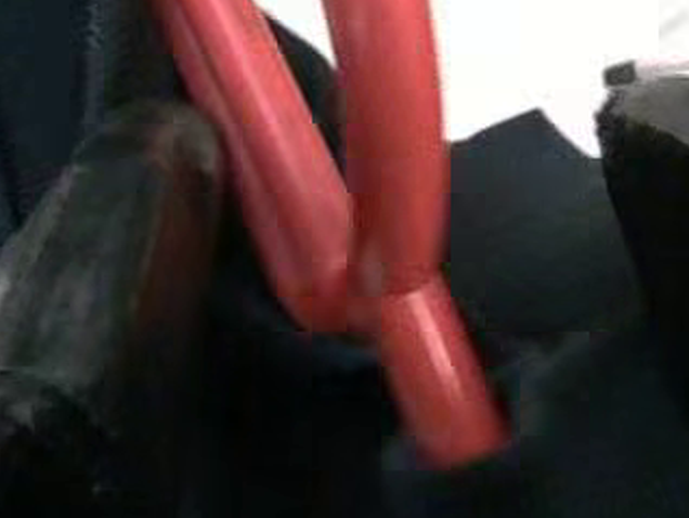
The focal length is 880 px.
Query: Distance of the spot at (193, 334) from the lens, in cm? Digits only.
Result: 7.7
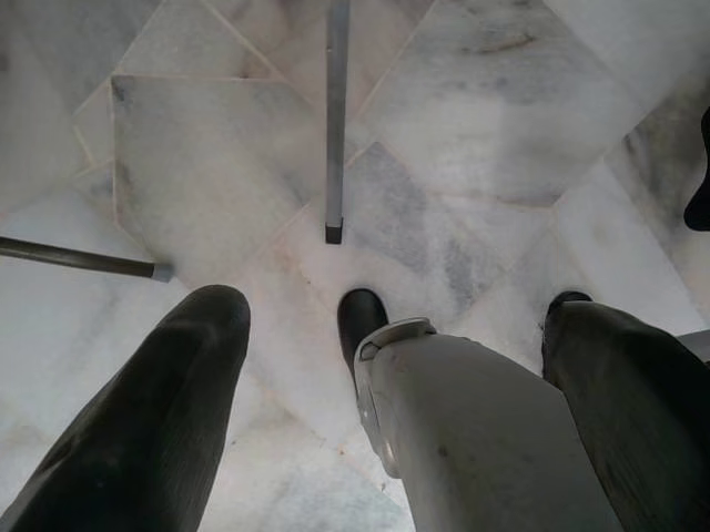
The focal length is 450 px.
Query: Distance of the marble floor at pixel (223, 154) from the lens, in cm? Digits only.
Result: 61.6
